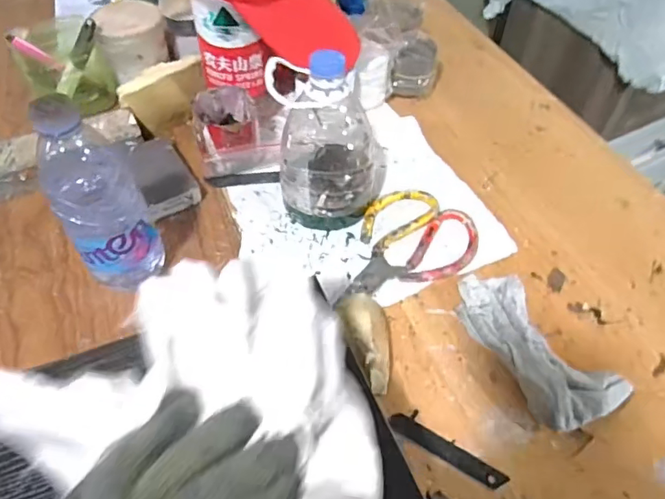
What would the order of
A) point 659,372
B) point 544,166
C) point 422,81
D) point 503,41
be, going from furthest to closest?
point 503,41, point 422,81, point 544,166, point 659,372

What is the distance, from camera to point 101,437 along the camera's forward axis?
0.271 m

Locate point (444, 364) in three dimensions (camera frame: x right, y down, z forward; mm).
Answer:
(99, 102, 456)

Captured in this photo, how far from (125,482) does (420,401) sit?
0.260m

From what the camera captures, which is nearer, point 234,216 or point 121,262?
point 121,262

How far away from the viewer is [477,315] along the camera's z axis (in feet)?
1.539

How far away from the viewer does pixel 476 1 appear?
1.444 meters

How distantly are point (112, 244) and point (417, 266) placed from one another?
0.934ft

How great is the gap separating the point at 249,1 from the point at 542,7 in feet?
3.370

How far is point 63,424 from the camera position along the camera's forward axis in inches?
10.74

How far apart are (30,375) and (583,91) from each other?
4.286ft

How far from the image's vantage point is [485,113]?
2.267 feet

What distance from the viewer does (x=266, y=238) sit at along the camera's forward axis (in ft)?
1.784

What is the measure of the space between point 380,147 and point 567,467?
1.290 feet

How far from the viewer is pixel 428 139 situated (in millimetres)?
651

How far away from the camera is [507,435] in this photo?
418 mm

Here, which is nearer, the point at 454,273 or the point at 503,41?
the point at 454,273

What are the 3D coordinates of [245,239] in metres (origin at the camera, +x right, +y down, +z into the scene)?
(-0.092, -0.011, 0.540)

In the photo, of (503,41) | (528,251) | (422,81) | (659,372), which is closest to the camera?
(659,372)

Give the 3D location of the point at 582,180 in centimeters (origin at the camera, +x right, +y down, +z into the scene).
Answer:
(29.2, -8.1, 60.1)

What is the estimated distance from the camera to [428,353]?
0.462 metres

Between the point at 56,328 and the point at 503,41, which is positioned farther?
the point at 503,41

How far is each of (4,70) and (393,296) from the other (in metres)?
0.665
